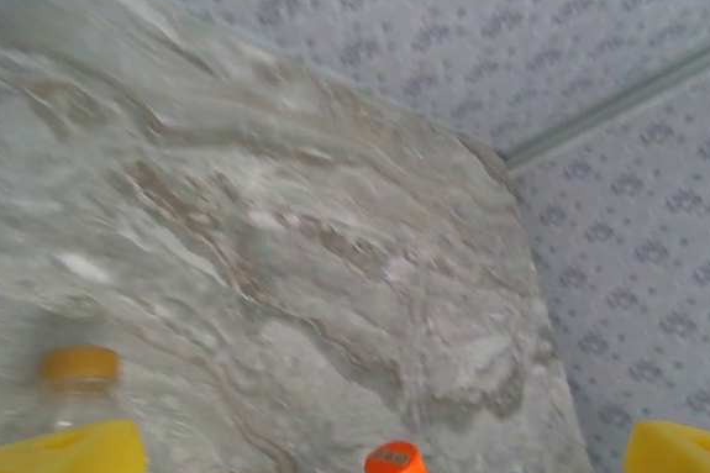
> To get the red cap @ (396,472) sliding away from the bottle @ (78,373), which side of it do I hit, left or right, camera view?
Left.
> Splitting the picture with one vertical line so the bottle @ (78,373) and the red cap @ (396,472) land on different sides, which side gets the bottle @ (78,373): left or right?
Left.
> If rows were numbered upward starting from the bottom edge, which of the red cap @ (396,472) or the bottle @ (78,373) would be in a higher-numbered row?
The bottle.
